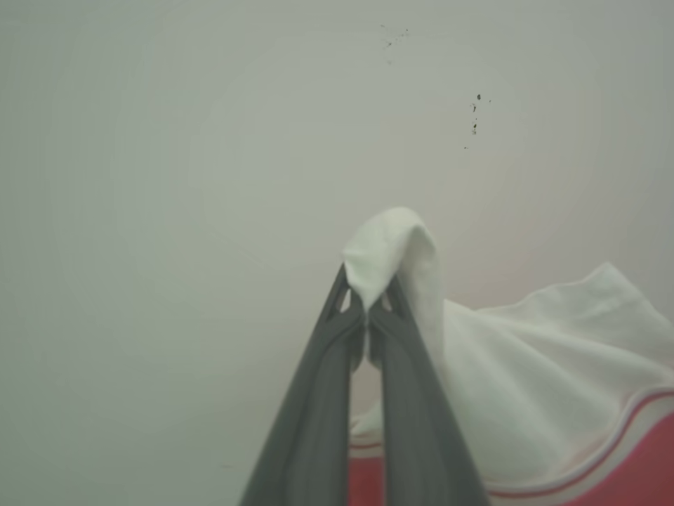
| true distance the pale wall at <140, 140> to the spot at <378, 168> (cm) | 22 |
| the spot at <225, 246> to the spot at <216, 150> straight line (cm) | 9 |
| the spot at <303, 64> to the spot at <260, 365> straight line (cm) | 30 |
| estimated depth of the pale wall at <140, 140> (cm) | 32 |
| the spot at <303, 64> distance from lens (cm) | 33 |
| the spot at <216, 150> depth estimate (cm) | 33 |
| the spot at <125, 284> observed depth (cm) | 34 |
